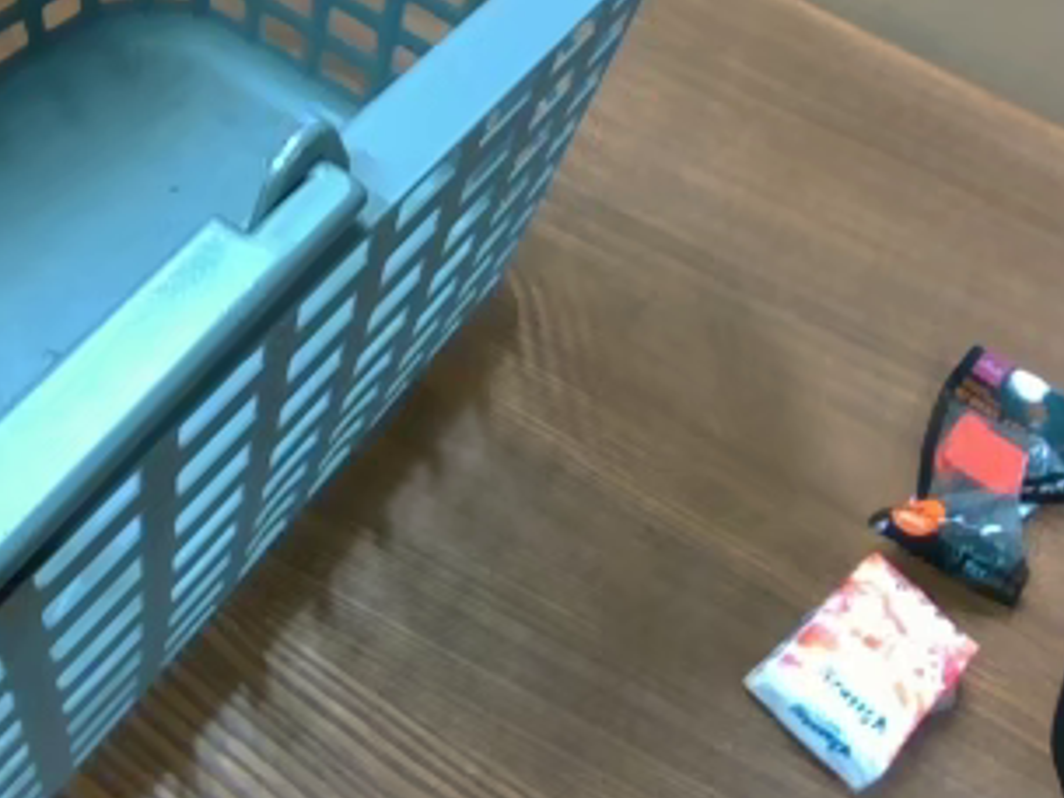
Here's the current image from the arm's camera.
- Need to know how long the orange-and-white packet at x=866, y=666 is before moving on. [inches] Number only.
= 2.9
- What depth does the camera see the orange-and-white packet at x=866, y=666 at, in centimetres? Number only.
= 40.7
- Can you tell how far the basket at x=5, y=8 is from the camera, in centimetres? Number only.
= 49.1
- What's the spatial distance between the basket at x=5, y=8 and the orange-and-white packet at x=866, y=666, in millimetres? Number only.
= 439
